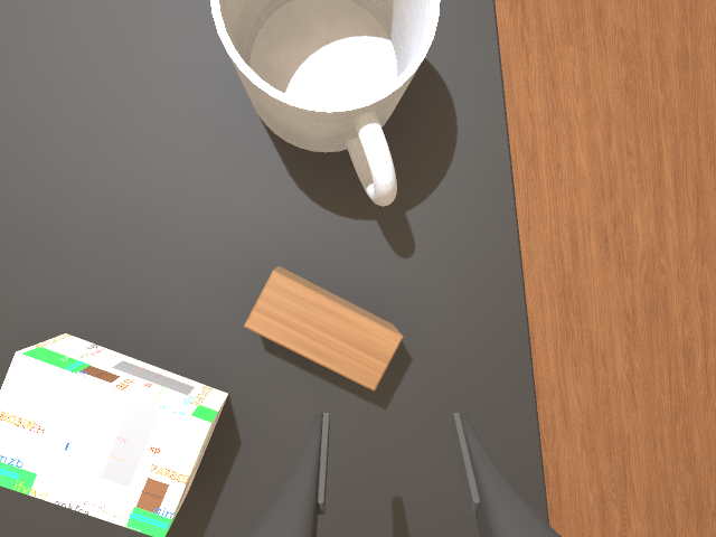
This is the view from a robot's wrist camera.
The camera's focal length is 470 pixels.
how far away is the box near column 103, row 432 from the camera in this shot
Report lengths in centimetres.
Around 21.1 cm.
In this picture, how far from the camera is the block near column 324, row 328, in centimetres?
Around 22.4 cm.
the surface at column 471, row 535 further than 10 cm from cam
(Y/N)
Y.
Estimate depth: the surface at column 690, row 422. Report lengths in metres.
Around 1.188 m.
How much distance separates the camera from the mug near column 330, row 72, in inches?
Around 9.7 in.
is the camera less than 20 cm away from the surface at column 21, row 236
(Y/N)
N.
